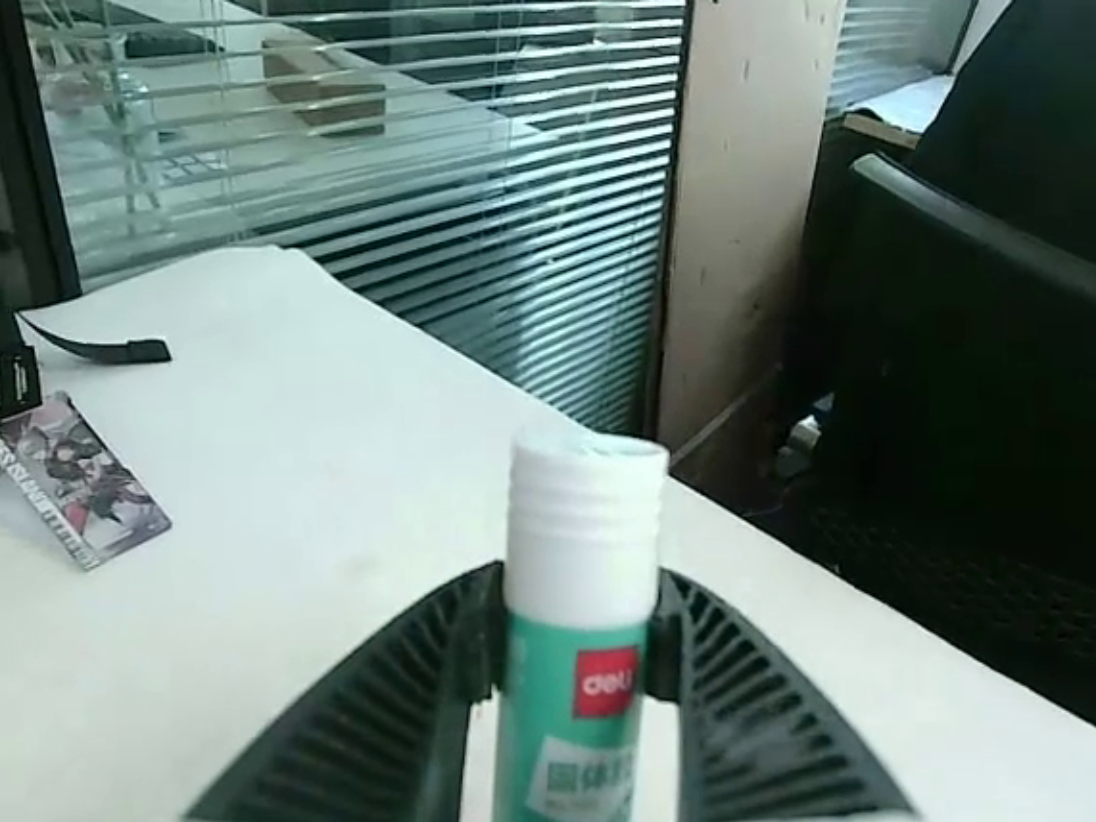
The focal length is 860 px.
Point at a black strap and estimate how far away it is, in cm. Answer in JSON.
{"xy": [100, 348], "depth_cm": 55.2}
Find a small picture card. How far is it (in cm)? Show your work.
Pixel: (70, 481)
Endpoints: (23, 415), (129, 549)
Size in the image = √((129 - 23)² + (549 - 415)²) = 171 px
Real size ≈ 8.9 cm
Distance from the camera = focal length × real size / size in the image = 860 × 8.9 / 171 = 44.8 cm
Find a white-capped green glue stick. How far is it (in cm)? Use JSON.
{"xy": [578, 519], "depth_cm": 12.6}
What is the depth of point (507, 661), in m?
0.13
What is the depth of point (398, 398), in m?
0.60
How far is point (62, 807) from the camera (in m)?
0.34
